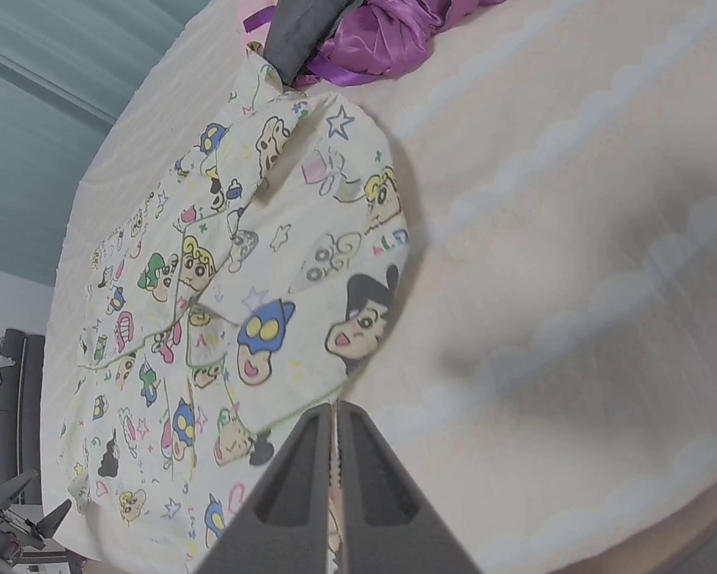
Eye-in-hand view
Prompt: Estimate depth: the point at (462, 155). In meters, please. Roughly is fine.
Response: 0.16 m

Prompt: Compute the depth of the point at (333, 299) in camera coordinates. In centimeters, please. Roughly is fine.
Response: 15 cm

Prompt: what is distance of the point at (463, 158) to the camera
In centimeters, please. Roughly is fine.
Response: 16 cm

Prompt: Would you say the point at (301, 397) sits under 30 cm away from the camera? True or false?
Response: true

